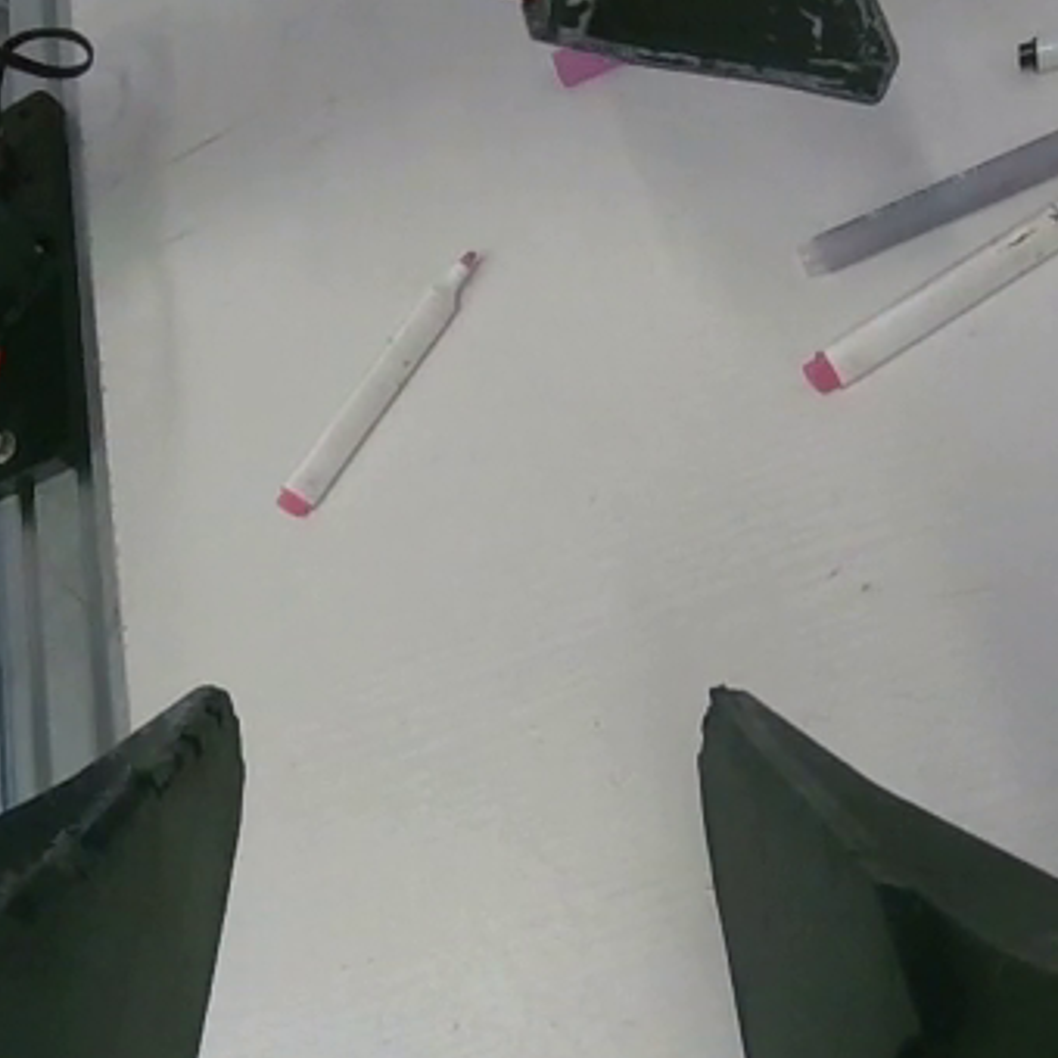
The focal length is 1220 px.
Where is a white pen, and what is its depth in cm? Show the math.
Pixel: (421, 331)
Endpoints: (290, 511), (477, 254)
Size in pixels = √((477 - 290)² + (511 - 254)²) = 318 px
Actual size ≈ 11.1 cm
Distance from the camera = focal length · actual size / size in pixels = 1220 · 11.1 / 318 = 42.6 cm
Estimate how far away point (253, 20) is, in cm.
51.9
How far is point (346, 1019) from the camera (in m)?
0.36
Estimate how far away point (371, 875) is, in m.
0.38
